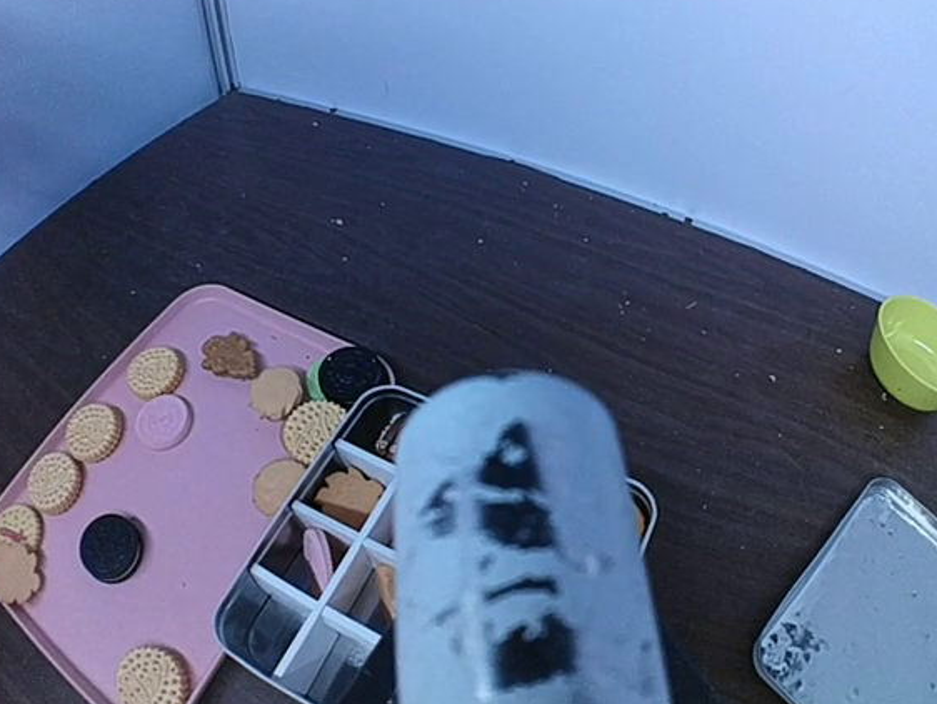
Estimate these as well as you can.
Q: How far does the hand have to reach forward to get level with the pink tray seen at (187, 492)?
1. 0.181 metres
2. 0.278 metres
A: 1.
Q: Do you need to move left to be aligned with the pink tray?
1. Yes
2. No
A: 1.
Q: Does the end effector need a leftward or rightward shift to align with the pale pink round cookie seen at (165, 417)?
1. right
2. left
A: 2.
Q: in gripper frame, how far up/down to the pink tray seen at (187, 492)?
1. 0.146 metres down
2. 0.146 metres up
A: 1.
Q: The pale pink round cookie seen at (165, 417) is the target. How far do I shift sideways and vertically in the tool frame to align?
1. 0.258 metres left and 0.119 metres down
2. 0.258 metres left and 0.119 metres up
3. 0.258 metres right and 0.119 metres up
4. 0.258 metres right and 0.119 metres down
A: 1.
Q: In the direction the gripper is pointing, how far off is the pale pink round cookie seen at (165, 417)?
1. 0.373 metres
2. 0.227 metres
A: 2.
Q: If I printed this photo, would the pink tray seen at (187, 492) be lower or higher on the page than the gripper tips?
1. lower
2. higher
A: 2.
